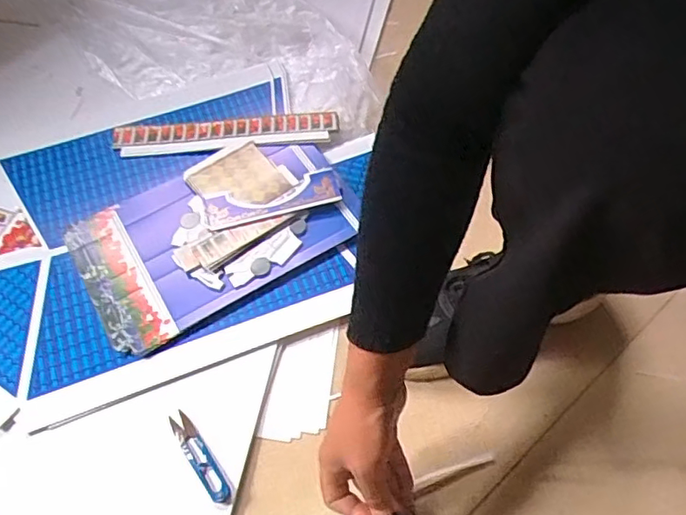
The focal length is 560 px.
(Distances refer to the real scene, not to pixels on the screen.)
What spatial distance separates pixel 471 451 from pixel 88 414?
39.4cm

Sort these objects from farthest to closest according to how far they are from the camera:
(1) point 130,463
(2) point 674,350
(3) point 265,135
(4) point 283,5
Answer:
(4) point 283,5 → (3) point 265,135 → (2) point 674,350 → (1) point 130,463

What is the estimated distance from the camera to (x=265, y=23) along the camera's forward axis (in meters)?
0.834

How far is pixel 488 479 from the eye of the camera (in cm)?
54.8

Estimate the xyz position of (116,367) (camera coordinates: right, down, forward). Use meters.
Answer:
(-0.245, 0.119, 0.596)

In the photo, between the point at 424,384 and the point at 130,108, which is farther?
the point at 130,108

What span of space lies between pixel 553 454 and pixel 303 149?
0.463m

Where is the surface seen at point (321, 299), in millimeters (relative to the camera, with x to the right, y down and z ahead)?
(-25, 48, 635)

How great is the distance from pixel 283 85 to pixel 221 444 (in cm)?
50.1

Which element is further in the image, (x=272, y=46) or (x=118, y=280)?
(x=272, y=46)

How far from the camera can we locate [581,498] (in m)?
0.544

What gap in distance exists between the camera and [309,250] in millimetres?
658

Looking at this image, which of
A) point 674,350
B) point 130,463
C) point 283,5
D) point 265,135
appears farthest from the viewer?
point 283,5

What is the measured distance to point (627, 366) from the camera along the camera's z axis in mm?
602

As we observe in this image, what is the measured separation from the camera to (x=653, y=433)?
57.0cm

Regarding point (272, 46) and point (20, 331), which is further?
point (272, 46)

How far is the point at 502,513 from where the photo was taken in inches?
21.08

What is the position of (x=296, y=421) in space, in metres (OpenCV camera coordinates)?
(-0.049, 0.169, 0.574)

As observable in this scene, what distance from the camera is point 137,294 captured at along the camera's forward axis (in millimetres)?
631

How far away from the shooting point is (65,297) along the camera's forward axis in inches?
25.31

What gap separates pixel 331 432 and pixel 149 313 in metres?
0.277

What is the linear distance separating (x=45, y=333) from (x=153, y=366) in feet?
0.454

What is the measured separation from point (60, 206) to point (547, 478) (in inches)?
25.37
